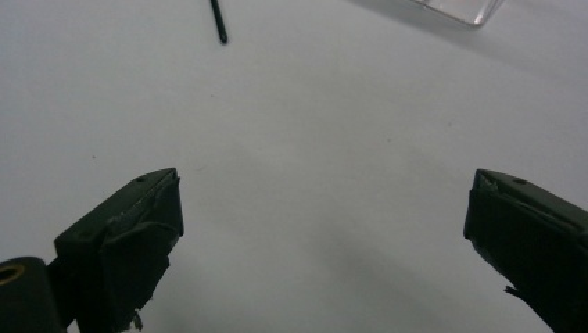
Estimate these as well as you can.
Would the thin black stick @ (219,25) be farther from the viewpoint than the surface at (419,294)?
Yes.

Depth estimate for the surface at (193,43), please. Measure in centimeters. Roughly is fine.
That's 22 centimeters.

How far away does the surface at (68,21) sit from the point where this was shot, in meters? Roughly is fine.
That's 0.24 meters.

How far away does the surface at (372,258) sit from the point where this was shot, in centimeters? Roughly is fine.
I'd say 15 centimeters.

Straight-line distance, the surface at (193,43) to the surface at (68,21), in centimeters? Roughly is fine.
Around 11 centimeters.

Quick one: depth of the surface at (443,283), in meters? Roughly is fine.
0.14 meters.

